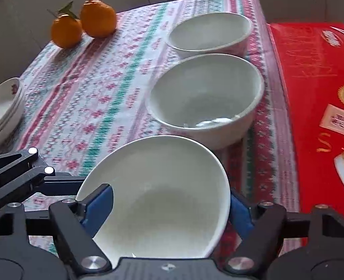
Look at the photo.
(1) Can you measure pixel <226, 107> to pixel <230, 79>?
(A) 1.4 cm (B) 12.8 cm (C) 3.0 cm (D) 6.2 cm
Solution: C
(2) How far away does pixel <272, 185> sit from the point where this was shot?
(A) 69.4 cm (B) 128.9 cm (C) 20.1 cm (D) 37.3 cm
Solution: C
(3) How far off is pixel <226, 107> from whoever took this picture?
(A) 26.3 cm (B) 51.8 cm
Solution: A
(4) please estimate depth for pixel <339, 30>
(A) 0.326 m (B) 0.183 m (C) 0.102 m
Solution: A
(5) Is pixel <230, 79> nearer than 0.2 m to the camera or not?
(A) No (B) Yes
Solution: A
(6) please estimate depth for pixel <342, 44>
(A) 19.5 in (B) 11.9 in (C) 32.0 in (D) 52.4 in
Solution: B
